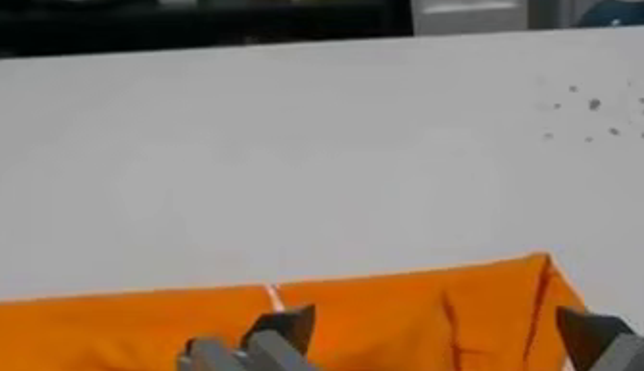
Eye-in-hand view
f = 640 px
<question>distance the orange fabric @ (362, 323) and point (50, 179)
A) 67 centimetres B) 32 centimetres</question>
<answer>B) 32 centimetres</answer>
<question>Given point (621, 39) and the orange fabric @ (362, 323), return the one closer to the camera.
A) the orange fabric @ (362, 323) B) point (621, 39)</question>
<answer>A) the orange fabric @ (362, 323)</answer>
<question>how far away is point (229, 268) from the camera in this shot
A) 42 centimetres B) 20 centimetres</question>
<answer>A) 42 centimetres</answer>
<question>Can you tell me which is farther away, point (172, 168) or point (564, 237)?
A) point (172, 168) B) point (564, 237)</question>
<answer>A) point (172, 168)</answer>
<question>If you measured straight from point (172, 168) to point (564, 237) with a ruler, what would you get?
A) 63 centimetres B) 259 centimetres C) 128 centimetres D) 31 centimetres</question>
<answer>D) 31 centimetres</answer>
<question>Kindly provide the distance between point (398, 141) and point (229, 268).
A) 17 centimetres B) 60 centimetres C) 113 centimetres D) 32 centimetres</question>
<answer>A) 17 centimetres</answer>
<question>is the camera less than 30 centimetres away from point (398, 141)
A) No B) Yes</question>
<answer>A) No</answer>
